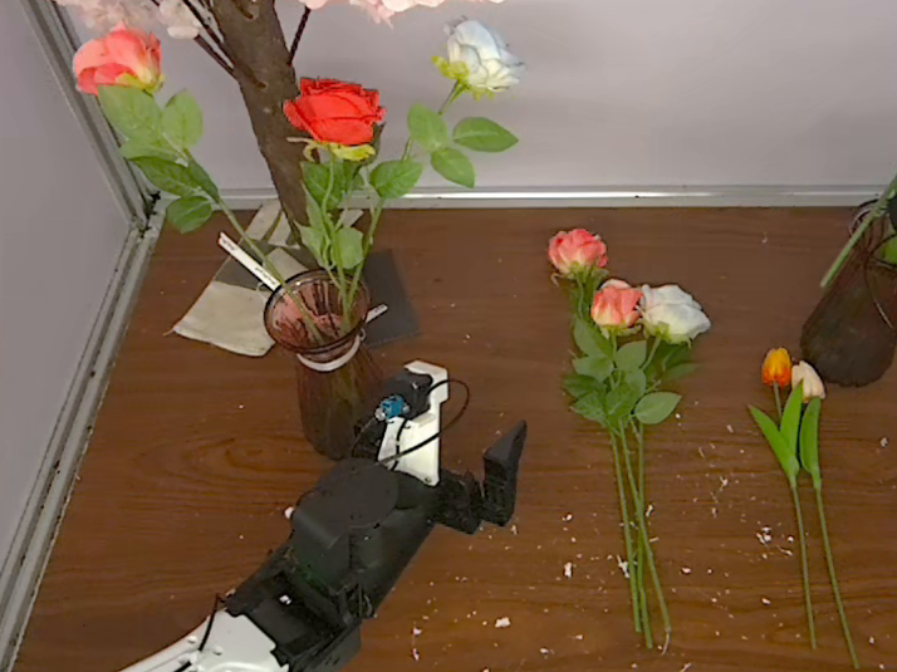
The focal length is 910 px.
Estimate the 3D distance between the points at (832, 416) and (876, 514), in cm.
12.0
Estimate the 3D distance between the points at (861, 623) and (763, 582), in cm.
9.5
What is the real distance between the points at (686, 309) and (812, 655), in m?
0.38
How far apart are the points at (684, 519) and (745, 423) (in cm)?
14.0
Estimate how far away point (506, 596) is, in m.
0.89
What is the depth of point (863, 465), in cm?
98.0
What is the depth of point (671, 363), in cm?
105.1
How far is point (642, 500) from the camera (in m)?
0.94
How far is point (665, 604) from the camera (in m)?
0.85
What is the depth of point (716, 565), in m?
0.91
